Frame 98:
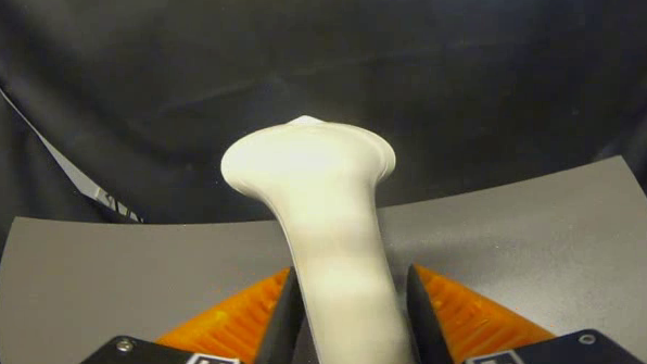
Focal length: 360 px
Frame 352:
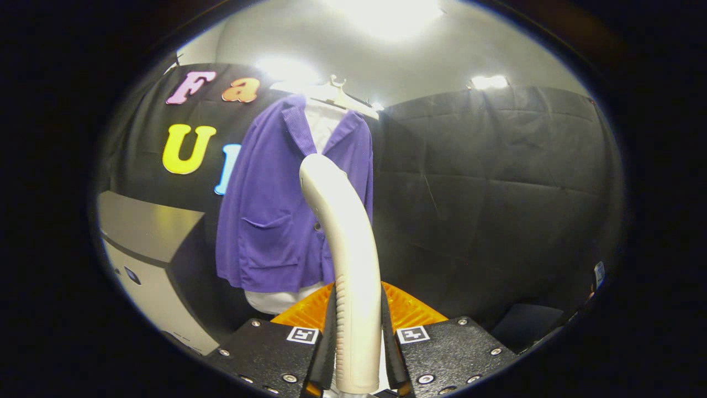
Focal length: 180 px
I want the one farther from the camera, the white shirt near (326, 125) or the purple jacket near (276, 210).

It's the white shirt.

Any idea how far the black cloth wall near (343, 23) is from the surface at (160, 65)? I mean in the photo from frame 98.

My estimate is 324 mm.

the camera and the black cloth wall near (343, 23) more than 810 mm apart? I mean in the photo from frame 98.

no

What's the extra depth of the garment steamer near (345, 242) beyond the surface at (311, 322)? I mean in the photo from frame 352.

The garment steamer near (345, 242) is 39 mm farther back.

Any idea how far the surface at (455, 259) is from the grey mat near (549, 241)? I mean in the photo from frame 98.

Best guess: 62 mm.

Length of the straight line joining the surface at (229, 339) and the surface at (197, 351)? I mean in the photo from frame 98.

That's roughly 13 mm.

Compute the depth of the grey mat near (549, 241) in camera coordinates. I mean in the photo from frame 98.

186 mm or so.

